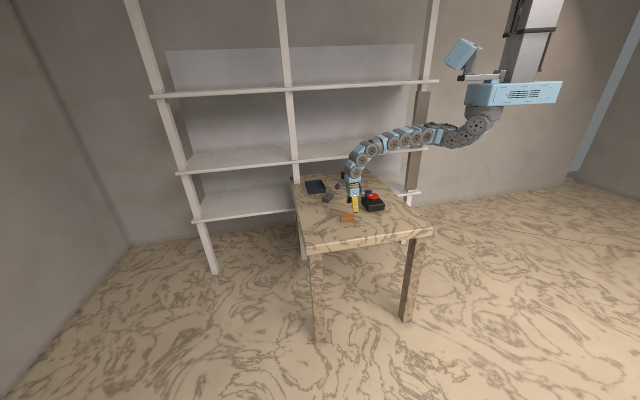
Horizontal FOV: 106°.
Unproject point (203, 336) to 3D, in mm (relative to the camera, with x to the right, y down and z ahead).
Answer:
(-786, 920, 1623)

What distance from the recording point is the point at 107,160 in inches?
86.33

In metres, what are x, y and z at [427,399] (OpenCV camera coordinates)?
(0.560, 1.039, 1.254)

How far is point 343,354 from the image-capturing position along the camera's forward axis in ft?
4.846

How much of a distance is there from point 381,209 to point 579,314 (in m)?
1.588

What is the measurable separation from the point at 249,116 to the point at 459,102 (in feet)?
7.220

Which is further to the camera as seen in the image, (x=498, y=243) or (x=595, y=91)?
(x=595, y=91)

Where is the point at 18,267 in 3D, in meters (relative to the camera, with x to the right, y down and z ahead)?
(-1.883, 0.422, 1.503)

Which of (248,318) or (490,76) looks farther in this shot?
(248,318)

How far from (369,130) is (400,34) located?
34.99 inches

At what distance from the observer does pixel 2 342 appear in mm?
1375

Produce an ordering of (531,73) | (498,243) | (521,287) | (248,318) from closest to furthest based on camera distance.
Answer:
1. (531,73)
2. (248,318)
3. (521,287)
4. (498,243)

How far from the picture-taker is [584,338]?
1.499 m

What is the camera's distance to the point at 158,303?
188.8 centimetres

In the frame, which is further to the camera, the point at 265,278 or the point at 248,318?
the point at 265,278

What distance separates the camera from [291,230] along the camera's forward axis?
8.934 ft

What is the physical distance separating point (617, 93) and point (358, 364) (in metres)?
4.486

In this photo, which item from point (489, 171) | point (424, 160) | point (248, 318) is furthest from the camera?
point (489, 171)

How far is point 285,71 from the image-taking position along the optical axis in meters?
1.559

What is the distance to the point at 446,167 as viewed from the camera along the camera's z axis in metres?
2.927

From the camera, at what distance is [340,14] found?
2050mm

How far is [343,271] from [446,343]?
0.883m

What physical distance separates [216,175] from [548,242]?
10.656ft
